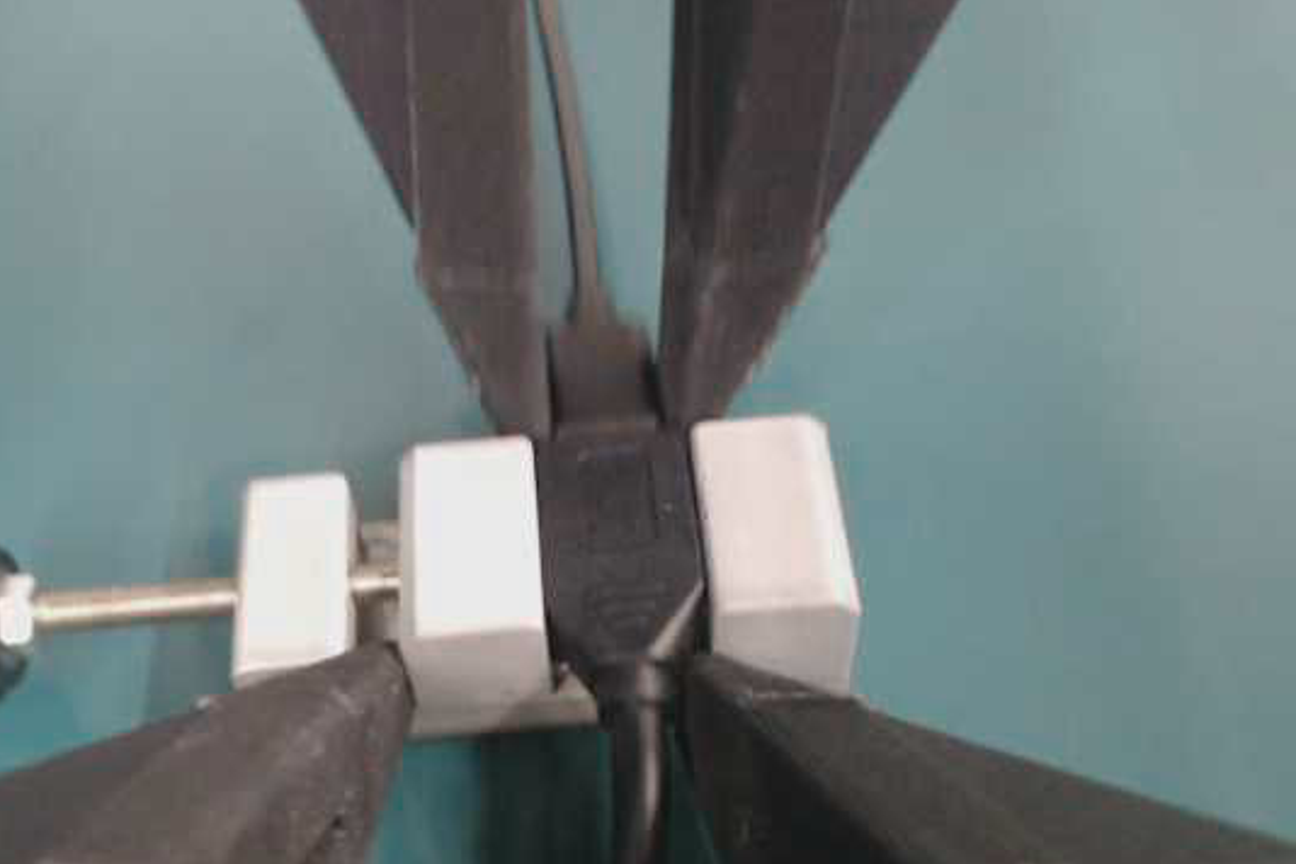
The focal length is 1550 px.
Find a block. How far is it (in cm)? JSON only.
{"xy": [775, 540], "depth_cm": 15.6}
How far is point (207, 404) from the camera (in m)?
0.198
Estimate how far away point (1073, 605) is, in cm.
17.4
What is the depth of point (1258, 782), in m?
0.161
